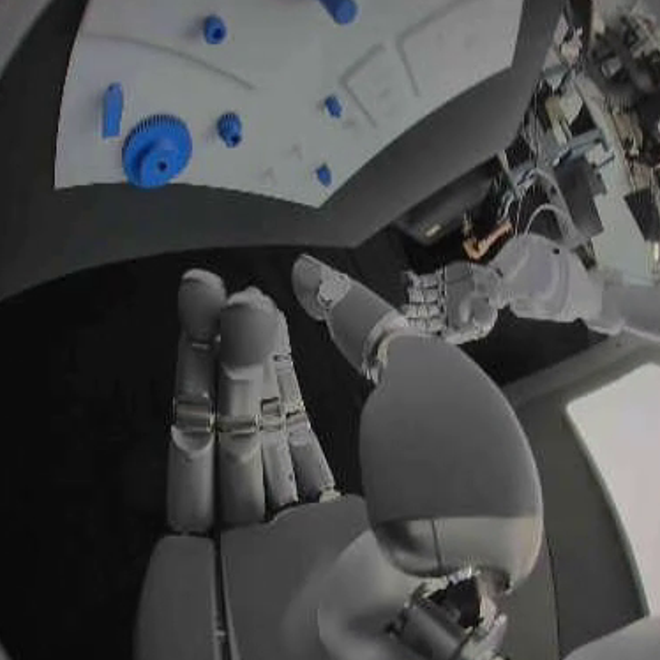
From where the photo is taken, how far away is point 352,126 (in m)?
0.268

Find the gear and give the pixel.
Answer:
[150,150]

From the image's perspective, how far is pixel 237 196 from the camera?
0.288 metres

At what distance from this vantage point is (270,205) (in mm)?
356

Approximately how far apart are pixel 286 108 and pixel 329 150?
10.5cm

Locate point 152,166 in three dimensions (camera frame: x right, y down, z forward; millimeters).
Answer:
(-142, -108, 146)

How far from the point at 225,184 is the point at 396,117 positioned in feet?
0.772

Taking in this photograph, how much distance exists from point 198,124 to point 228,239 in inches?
8.38

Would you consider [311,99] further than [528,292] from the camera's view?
No

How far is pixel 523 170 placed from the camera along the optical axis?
0.867m

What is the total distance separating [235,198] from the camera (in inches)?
11.43

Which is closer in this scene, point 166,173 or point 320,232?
point 166,173

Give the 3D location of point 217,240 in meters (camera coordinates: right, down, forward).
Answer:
(-0.180, -0.118, 0.354)

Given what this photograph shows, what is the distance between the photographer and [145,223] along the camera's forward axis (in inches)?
8.66

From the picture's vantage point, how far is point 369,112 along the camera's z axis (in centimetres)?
24.6

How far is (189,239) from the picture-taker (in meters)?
0.302

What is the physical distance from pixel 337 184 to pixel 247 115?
226 millimetres

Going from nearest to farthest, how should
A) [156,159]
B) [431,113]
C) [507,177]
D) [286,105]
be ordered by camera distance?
1. [156,159]
2. [286,105]
3. [431,113]
4. [507,177]
